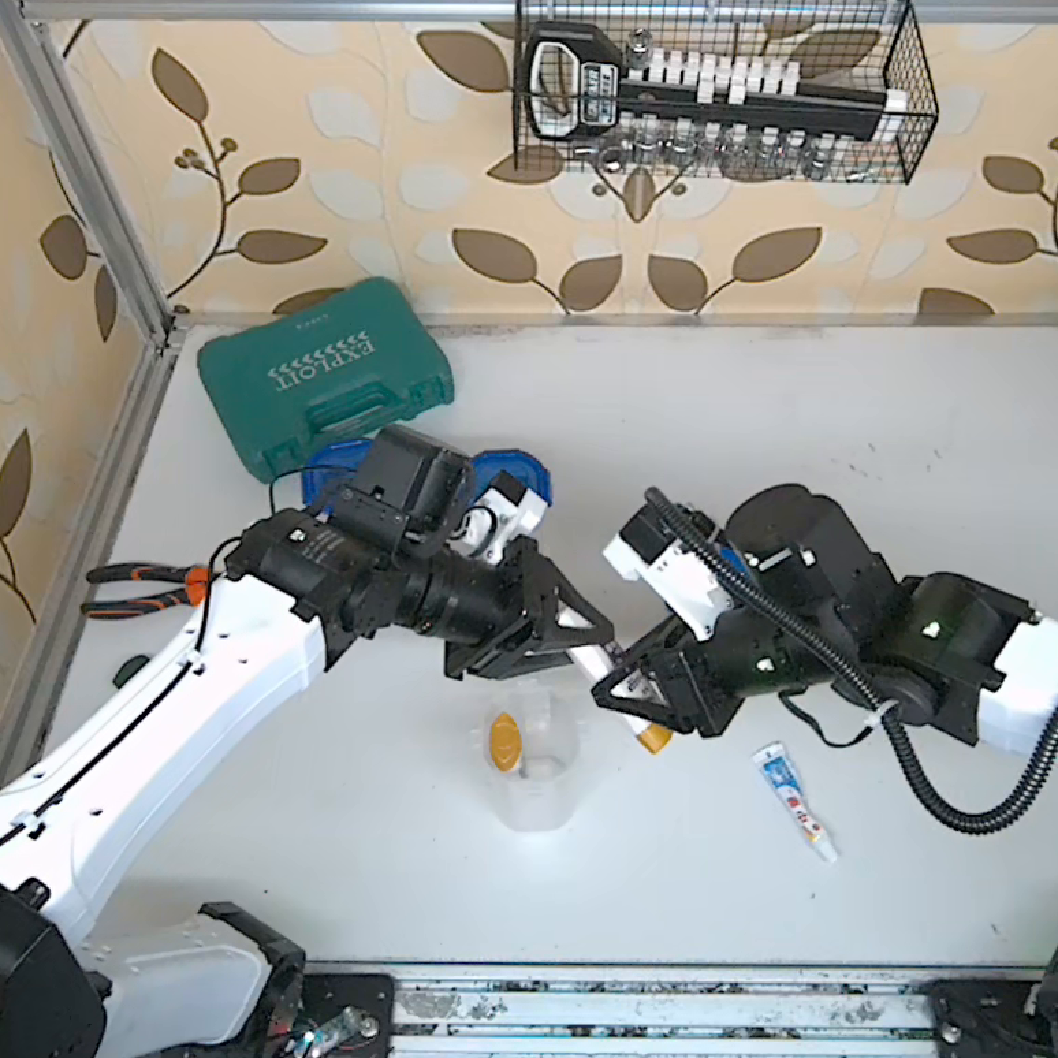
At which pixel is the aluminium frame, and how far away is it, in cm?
(37, 12), 95.5 cm
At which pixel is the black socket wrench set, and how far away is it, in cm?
(630, 93), 86.4 cm
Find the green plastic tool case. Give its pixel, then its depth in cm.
(275, 392), 110.9 cm
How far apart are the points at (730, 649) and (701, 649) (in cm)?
2.1
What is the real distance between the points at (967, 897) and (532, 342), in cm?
73.2
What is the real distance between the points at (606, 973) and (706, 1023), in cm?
8.3
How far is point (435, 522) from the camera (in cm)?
63.8
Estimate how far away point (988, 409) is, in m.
1.17
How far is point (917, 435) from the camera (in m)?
1.13
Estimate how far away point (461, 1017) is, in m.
0.77
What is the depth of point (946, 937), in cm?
81.1
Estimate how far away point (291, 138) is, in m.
1.08
